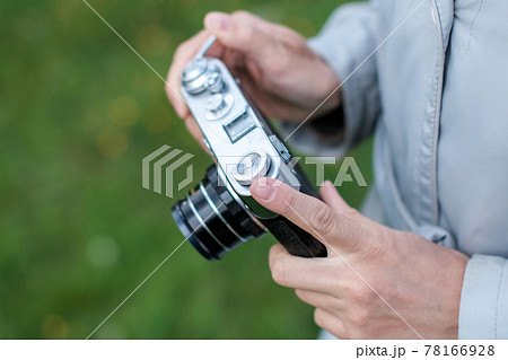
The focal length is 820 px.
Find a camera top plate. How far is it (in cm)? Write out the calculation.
Pixel: (234, 126)
Endpoints: (190, 62), (296, 189)
Size in the image = sqrt((296 - 190)^2 + (189 - 62)^2) = 165 px
Physical size: about 11.1 cm
Depth = focal length * physical size / size in the image = 820 * 11.1 / 165 = 55.2 cm
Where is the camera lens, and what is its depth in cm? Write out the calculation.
Pixel: (215, 218)
Endpoints: (190, 193), (241, 243)
Size in the image = sqrt((241 - 190)^2 + (243 - 193)^2) = 71 px
Physical size: about 5.1 cm
Depth = focal length * physical size / size in the image = 820 * 5.1 / 71 = 58.9 cm
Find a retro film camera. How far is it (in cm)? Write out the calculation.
Pixel: (235, 168)
Endpoints: (203, 46), (253, 236)
Size in the image = sqrt((253 - 203)^2 + (236 - 46)^2) = 196 px
Physical size: about 13.5 cm
Depth = focal length * physical size / size in the image = 820 * 13.5 / 196 = 56.5 cm
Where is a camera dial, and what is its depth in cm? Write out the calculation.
Pixel: (252, 167)
Endpoints: (236, 180), (266, 155)
Size in the image = sqrt((266 - 236)^2 + (180 - 155)^2) = 39 px
Physical size: about 2.5 cm
Depth = focal length * physical size / size in the image = 820 * 2.5 / 39 = 52.6 cm
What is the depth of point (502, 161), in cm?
49.7
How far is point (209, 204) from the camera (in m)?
0.584
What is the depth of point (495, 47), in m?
0.482
